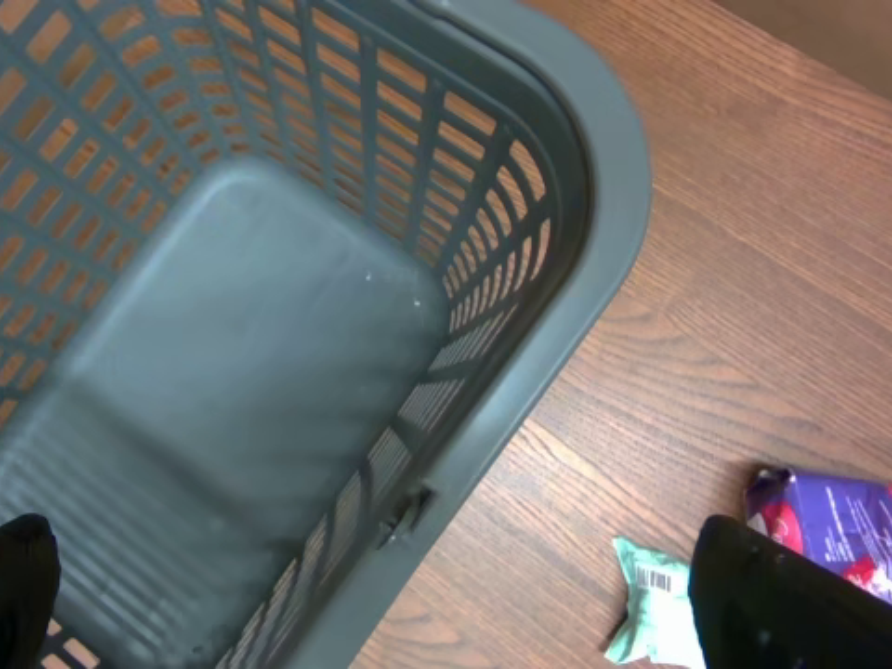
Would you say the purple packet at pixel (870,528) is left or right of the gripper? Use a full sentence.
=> From the hand's current position, the purple packet at pixel (870,528) is to the right.
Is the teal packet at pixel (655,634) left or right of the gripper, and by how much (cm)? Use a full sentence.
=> To be in line with the teal packet at pixel (655,634), the fingertips should slide 20.6 cm right.
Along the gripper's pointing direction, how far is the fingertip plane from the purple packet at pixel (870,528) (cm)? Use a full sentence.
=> Along where the gripper points, the separation between its tips and the purple packet at pixel (870,528) is 21.8 cm.
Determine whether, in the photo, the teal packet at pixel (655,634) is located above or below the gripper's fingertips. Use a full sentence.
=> The teal packet at pixel (655,634) appears below the gripper's fingertips in the photo.
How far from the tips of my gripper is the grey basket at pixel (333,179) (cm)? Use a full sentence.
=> The gap between the jaw tips and the grey basket at pixel (333,179) is about 36.4 cm.
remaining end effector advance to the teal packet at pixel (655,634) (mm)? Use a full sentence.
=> Along the gripper's pointing direction, the teal packet at pixel (655,634) lies ahead of the fingertips by 217 mm.
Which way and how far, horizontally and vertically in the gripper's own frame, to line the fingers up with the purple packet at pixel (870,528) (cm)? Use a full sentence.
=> To center the purple packet at pixel (870,528) on the tool axis, the gripper moves 32.3 cm right and 20.4 cm down.
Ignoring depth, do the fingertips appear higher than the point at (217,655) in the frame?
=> Yes.
